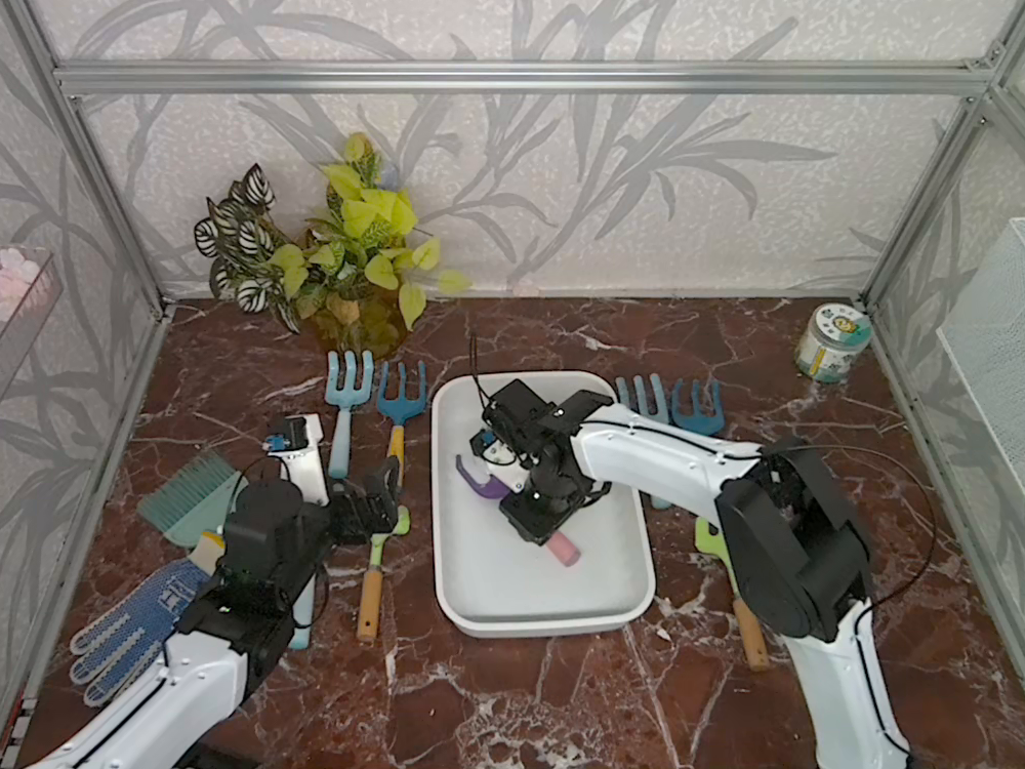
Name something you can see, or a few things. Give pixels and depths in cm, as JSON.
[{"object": "potted plant amber vase", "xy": [351, 272], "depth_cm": 102.5}, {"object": "pink artificial flowers", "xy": [0, 286], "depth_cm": 78.1}]
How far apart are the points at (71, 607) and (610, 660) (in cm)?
64.6
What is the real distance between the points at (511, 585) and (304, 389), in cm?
43.5
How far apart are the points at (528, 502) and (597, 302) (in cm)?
46.5
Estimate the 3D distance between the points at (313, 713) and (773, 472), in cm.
56.1
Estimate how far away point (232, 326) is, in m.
1.193
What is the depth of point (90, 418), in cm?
109.0
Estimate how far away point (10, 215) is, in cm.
90.9
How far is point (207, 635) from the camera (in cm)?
60.3
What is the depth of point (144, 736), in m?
0.497
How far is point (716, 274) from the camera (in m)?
1.253
